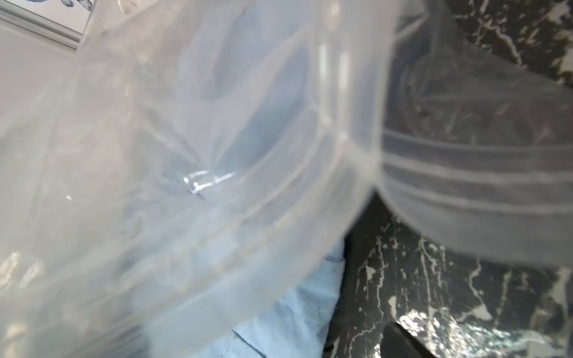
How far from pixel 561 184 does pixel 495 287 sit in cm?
4.7

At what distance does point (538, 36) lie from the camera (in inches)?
4.87

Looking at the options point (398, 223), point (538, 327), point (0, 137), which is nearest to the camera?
point (538, 327)

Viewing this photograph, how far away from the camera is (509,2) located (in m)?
0.133

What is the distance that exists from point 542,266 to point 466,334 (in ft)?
0.137

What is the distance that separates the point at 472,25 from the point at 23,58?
2.601 feet

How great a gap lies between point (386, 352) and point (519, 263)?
0.072 meters

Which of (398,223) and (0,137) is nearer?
(398,223)

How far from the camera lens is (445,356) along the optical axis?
125 millimetres

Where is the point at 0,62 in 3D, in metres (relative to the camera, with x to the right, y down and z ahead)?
(-0.603, -0.229, 0.490)

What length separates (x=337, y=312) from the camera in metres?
0.166

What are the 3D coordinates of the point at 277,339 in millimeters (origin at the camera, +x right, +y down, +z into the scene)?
(-5, 81, 132)

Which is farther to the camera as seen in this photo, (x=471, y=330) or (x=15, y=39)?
(x=15, y=39)

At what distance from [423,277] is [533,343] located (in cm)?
4.3

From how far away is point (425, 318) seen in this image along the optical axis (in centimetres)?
13.4

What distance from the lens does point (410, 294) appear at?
0.140 m

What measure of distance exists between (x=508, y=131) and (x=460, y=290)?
0.072 m

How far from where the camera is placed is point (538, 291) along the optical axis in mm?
109

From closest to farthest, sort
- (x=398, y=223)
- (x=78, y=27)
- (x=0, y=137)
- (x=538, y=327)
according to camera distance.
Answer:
(x=538, y=327)
(x=398, y=223)
(x=0, y=137)
(x=78, y=27)

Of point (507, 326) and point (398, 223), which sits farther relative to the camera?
point (398, 223)

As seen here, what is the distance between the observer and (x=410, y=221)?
145mm

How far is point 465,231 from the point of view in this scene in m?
0.128

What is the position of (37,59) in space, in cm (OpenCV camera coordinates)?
(-56.5, -25.3, 53.4)
